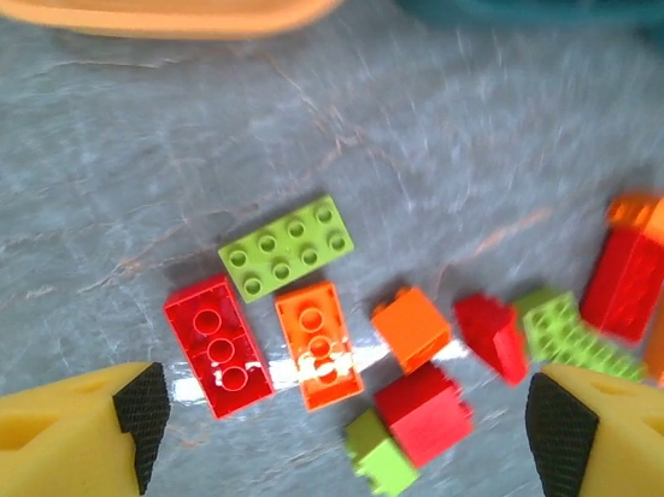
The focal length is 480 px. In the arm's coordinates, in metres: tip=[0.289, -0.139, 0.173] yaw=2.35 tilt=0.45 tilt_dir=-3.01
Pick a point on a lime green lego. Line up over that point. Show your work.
Lime green lego: pixel (303, 241)
Spot straight below the gripper: (266, 251)
Gap right in the picture: about 0.018 m
Gap up in the picture: about 0.004 m
Picture right, in the arm's axes = (cos(yaw), sin(yaw)) = (cos(2.35), sin(2.35)) = (-0.703, 0.711)
Picture up, in the arm's axes = (-sin(yaw), cos(yaw)) = (-0.711, -0.703)
Move = gap right * picture right + gap up * picture up = 0.018 * (-0.703, 0.711) + 0.004 * (-0.711, -0.703) = (-0.015, 0.010) m
Goal = tip + move = (0.289, -0.139) + (-0.015, 0.010) = (0.274, -0.129) m
Distance to move = sqrt((-0.015)^2 + 0.010^2) = 0.018 m
Lined up to begin with (within 0.02 m)? 0.018 < 0.02, so yes
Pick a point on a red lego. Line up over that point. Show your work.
Red lego: pixel (215, 335)
Spot straight below the gripper: (266, 251)
Gap right in the picture: about -0.027 m
Gap up in the picture: about -0.039 m
Picture right, in the arm's axes = (cos(yaw), sin(yaw)) = (cos(2.35), sin(2.35)) = (-0.703, 0.711)
Picture up, in the arm's axes = (-sin(yaw), cos(yaw)) = (-0.711, -0.703)
Move = gap right * picture right + gap up * picture up = -0.027 * (-0.703, 0.711) + (-0.039) * (-0.711, -0.703) = (0.047, 0.008) m
Goal = tip + move = (0.289, -0.139) + (0.047, 0.008) = (0.336, -0.131) m
Distance to move = sqrt(0.047^2 + 0.008^2) = 0.048 m
Lined up to begin with (within 0.02 m)? 0.048 >= 0.02, so no
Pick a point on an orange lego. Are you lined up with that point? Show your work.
Orange lego: pixel (313, 325)
Spot straight below the gripper: (266, 251)
Gap right in the picture: about 0.023 m
Gap up in the picture: about -0.041 m
Picture right, in the arm's axes = (cos(yaw), sin(yaw)) = (cos(2.35), sin(2.35)) = (-0.703, 0.711)
Picture up, in the arm's axes = (-sin(yaw), cos(yaw)) = (-0.711, -0.703)
Move = gap right * picture right + gap up * picture up = 0.023 * (-0.703, 0.711) + (-0.041) * (-0.711, -0.703) = (0.013, 0.045) m
Goal = tip + move = (0.289, -0.139) + (0.013, 0.045) = (0.302, -0.094) m
Distance to move = sqrt(0.013^2 + 0.045^2) = 0.047 m
Lined up (within 0.02 m)? 0.047 >= 0.02, so no
